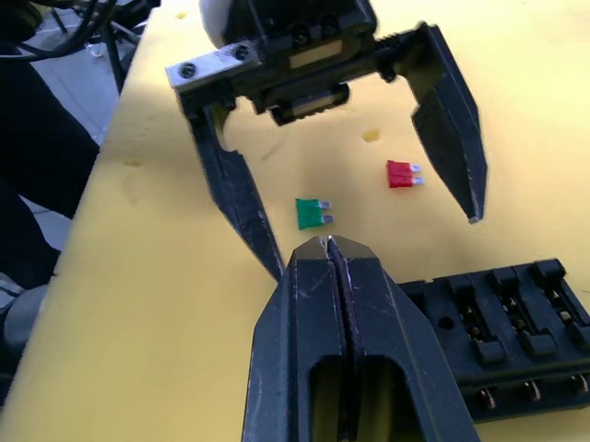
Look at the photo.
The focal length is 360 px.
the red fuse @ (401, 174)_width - 1.9 cm
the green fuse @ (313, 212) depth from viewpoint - 19.1 cm
